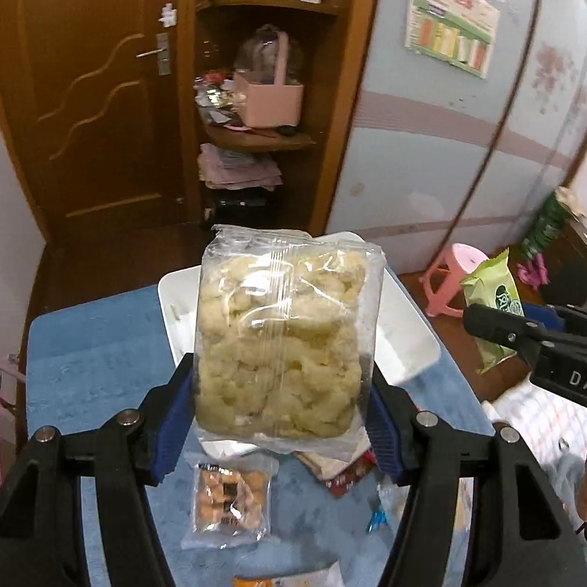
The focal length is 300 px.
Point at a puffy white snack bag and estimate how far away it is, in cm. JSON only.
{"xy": [288, 308], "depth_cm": 9.4}
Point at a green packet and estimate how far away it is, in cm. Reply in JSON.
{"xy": [491, 286], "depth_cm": 16.1}
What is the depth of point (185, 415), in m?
0.091
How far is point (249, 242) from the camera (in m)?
0.102
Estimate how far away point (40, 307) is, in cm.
111.2
